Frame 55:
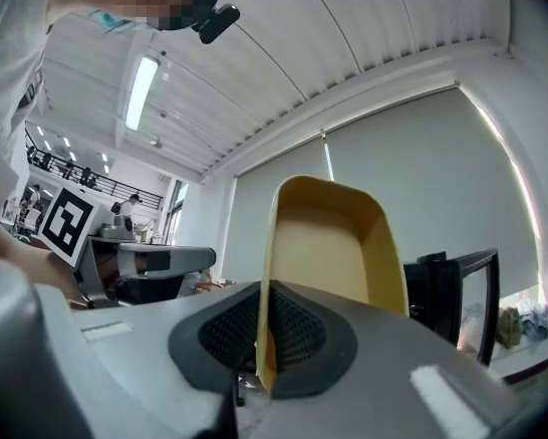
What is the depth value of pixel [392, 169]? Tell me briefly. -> 1.26 m, roughly.
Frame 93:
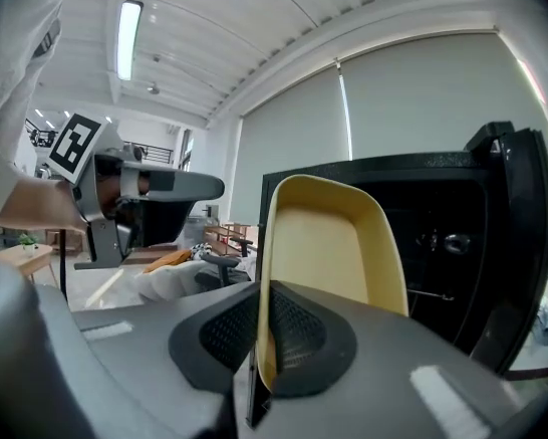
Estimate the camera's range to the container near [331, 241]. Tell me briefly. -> Close to 0.16 m.
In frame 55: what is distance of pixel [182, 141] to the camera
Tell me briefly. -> Estimated at 2.36 m.
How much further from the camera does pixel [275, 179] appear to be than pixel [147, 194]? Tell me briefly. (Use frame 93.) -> 0.21 m more distance.
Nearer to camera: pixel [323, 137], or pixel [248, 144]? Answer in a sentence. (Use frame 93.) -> Pixel [323, 137] is closest.
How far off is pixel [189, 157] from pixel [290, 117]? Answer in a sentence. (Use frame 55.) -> I get 2.26 m.
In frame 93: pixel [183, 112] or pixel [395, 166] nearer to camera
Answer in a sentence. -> Pixel [395, 166] is closer to the camera.
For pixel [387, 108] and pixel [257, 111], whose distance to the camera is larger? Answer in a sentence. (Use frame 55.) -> Pixel [257, 111] is deeper.
